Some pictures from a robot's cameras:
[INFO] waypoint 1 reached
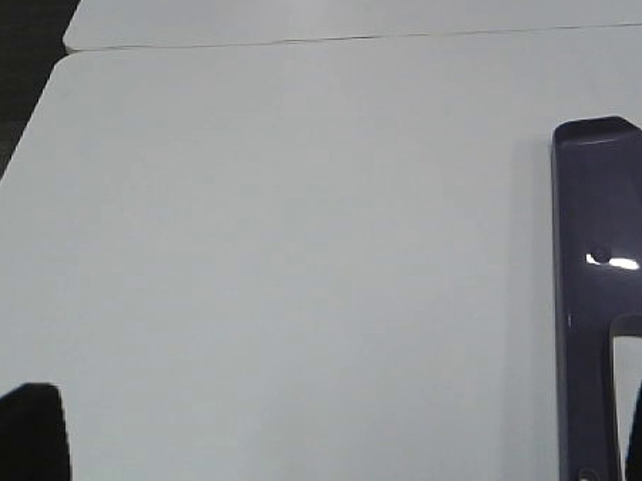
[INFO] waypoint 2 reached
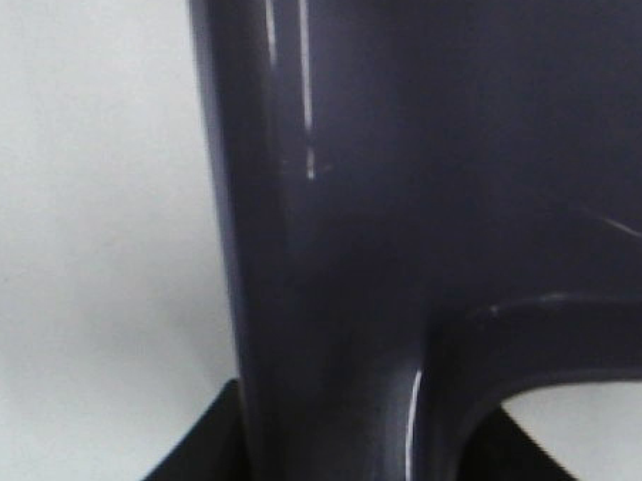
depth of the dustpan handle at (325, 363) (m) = 0.128
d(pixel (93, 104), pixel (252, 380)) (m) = 0.056
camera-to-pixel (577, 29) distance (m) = 0.106
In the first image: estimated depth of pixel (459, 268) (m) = 0.467
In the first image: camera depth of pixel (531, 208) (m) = 0.499
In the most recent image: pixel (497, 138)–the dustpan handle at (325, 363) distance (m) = 0.050
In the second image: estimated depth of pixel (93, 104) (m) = 0.120
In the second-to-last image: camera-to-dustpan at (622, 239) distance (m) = 0.468
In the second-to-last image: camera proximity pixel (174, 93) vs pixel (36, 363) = pixel (36, 363)
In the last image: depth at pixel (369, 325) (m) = 0.125
